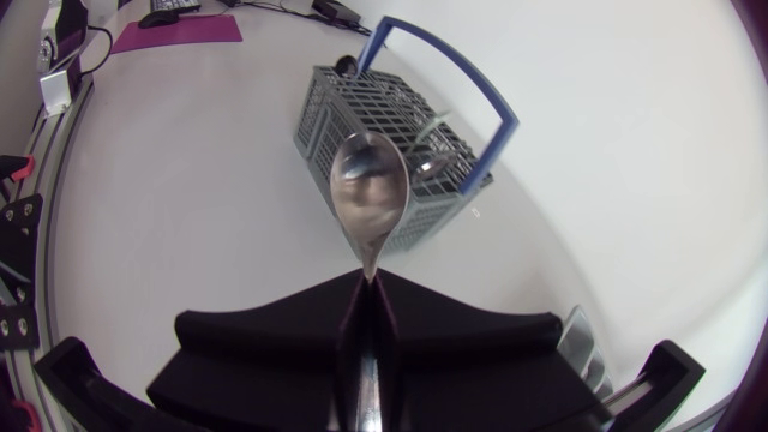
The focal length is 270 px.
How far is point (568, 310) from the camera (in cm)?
41.8
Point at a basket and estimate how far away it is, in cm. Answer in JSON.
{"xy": [364, 102], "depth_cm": 28.9}
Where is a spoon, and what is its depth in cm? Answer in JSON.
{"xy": [369, 173], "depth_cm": 8.9}
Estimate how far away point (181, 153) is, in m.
0.282
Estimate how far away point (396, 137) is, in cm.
26.8
